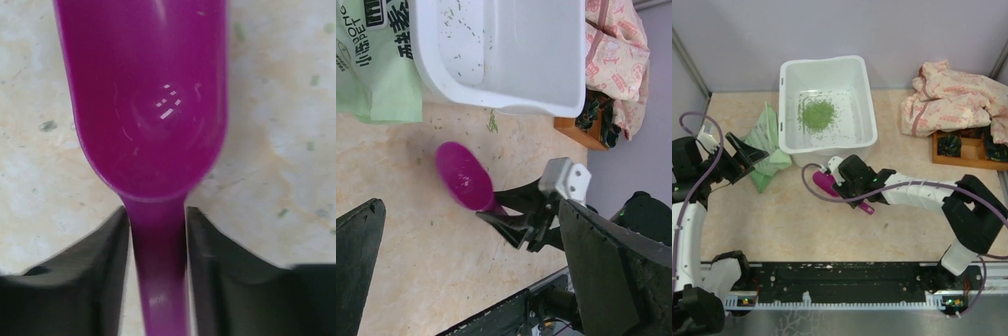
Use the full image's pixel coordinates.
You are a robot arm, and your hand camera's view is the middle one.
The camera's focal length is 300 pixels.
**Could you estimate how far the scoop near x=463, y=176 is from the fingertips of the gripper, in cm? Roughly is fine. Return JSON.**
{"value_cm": 23}

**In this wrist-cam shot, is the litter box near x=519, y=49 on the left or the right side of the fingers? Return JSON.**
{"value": "right"}

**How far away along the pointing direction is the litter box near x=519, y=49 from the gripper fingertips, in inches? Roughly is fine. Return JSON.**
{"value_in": 15}

